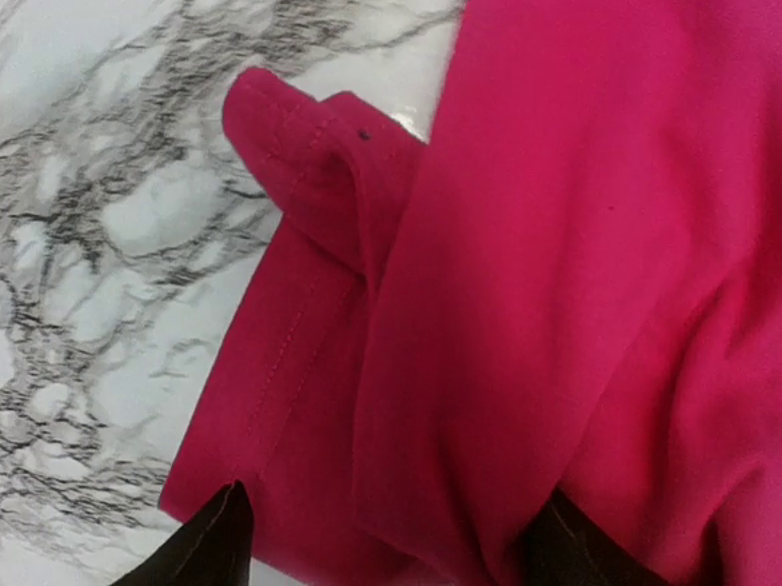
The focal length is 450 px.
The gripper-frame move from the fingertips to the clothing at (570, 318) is 1.5 inches to the right, 1.7 inches up and 0.5 inches forward.
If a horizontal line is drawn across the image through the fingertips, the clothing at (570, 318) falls above it.
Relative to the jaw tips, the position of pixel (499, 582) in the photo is lower.
